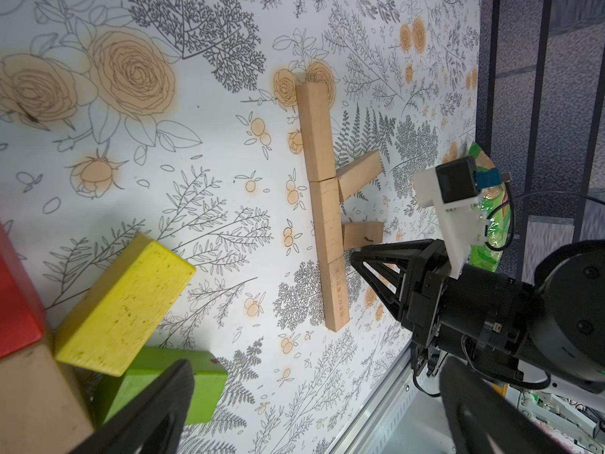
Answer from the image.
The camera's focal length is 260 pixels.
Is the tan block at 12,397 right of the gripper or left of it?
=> left
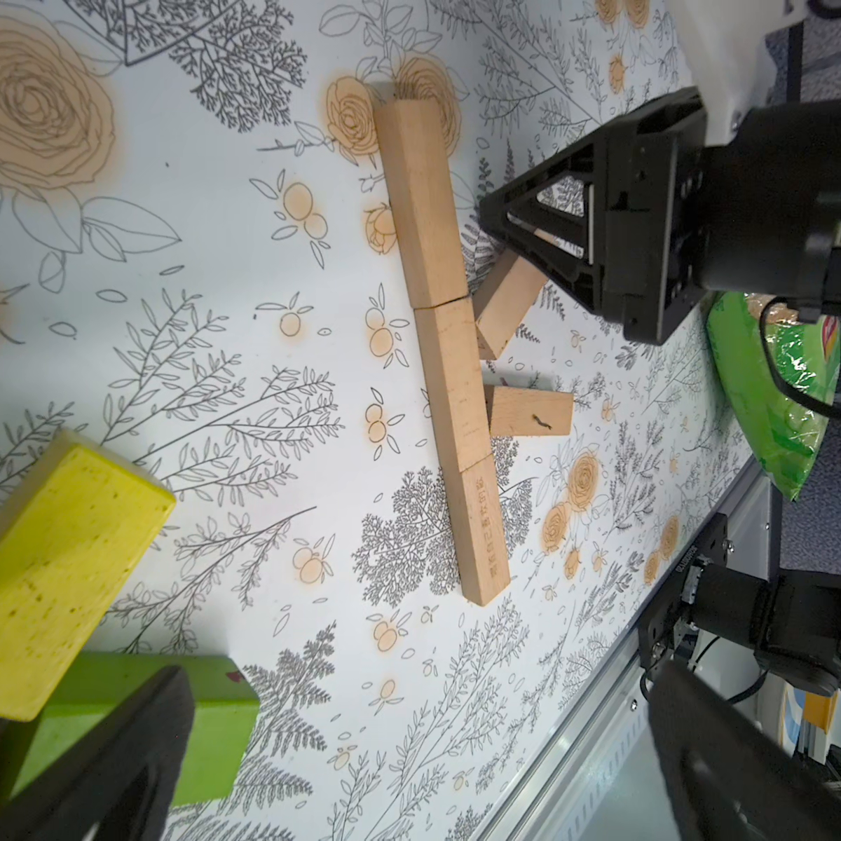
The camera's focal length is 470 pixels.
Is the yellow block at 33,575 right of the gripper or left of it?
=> left
